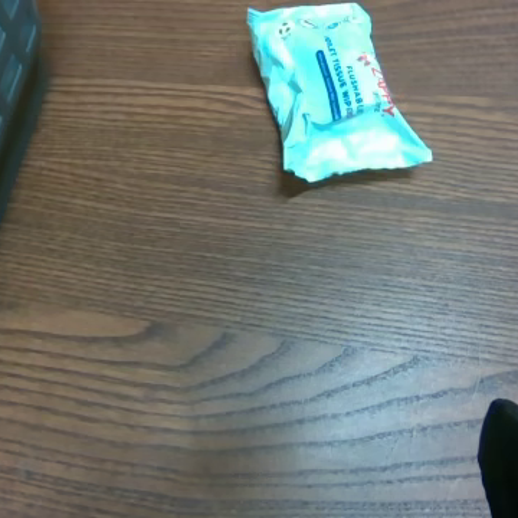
Input: Left of the end effector or right of it, where's the teal packet seen at (346, 130)?
Output: right
Input: how about the teal packet seen at (346, 130), up or down from the gripper axis in the gripper cam?
Output: up
